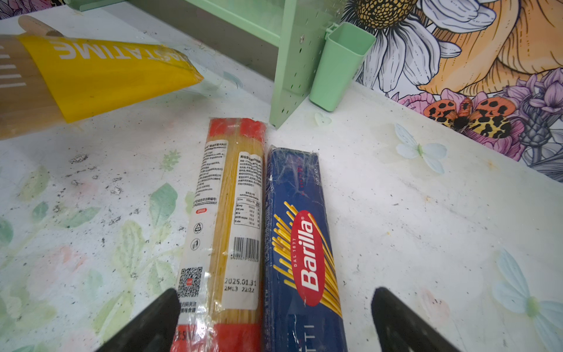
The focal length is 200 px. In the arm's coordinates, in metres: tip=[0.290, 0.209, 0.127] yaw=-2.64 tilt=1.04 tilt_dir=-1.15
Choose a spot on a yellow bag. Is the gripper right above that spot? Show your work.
Yellow bag: at (67, 79)
Where the gripper would land: (258, 308)
Error right in the image ~ -0.167 m
Error up in the image ~ 0.147 m
Image right, in the arm's axes = (cos(yaw), sin(yaw)) = (cos(-2.64), sin(-2.64)) = (-0.877, -0.481)
Image up, in the arm's axes = (-sin(yaw), cos(yaw)) = (0.481, -0.877)
Move = error right * image right + error up * image up = -0.167 * (-0.877, -0.481) + 0.147 * (0.481, -0.877) = (0.217, -0.049) m
Target = tip + move = (0.290, 0.209) + (0.217, -0.049) = (0.507, 0.160) m
Distance to move = sqrt(0.217**2 + (-0.049)**2) = 0.222 m
Lined up (within 0.02 m)? 0.222 >= 0.02, so no
